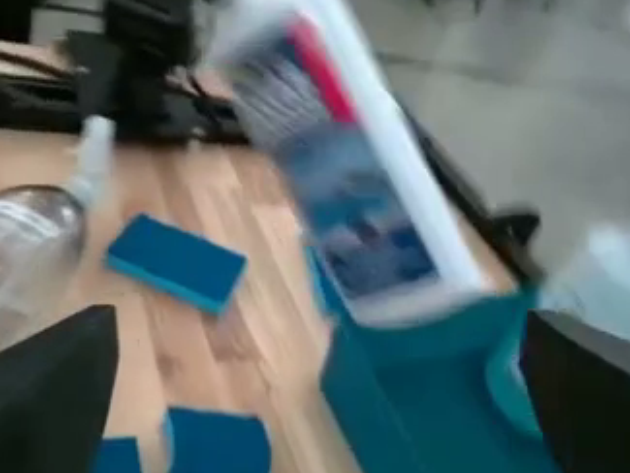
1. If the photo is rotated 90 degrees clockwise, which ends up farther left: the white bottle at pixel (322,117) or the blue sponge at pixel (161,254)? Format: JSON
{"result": "the blue sponge"}
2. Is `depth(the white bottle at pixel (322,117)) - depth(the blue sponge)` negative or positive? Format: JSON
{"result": "negative"}
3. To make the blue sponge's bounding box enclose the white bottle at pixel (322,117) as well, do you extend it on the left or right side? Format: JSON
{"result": "right"}
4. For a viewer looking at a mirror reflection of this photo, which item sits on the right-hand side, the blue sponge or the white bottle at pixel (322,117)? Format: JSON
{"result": "the blue sponge"}
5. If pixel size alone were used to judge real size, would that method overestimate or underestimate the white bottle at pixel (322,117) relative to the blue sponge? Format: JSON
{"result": "overestimate"}
